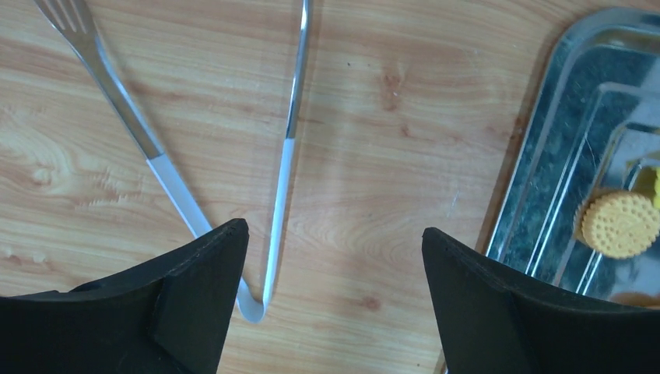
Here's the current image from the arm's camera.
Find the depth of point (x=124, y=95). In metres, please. about 0.244 m
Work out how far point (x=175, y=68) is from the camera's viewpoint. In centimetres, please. about 23.8 cm
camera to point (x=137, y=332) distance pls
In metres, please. about 0.067 m
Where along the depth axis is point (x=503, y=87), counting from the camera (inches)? about 9.0 in
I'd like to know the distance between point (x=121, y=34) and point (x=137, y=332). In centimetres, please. about 24.4 cm
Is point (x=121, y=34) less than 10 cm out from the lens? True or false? false
